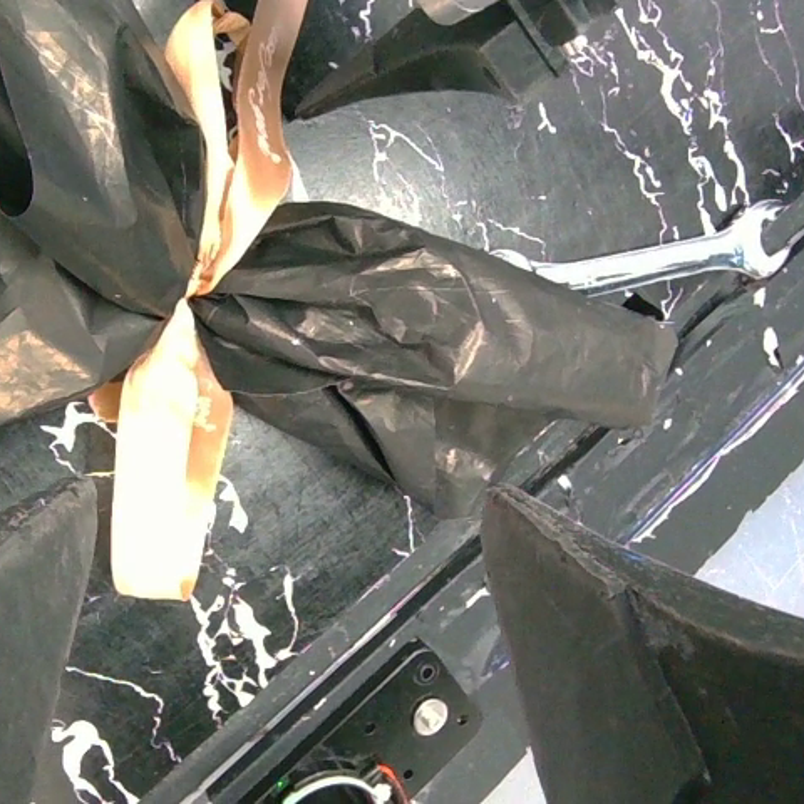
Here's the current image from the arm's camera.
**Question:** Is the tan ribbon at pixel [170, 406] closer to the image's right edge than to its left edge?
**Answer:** no

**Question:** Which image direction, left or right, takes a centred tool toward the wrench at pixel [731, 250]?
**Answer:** right

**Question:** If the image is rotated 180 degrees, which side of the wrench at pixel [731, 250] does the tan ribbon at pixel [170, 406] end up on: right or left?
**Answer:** right

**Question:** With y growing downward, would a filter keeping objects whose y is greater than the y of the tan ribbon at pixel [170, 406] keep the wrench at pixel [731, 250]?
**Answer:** no

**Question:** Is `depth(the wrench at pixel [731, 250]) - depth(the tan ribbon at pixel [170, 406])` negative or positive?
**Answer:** positive

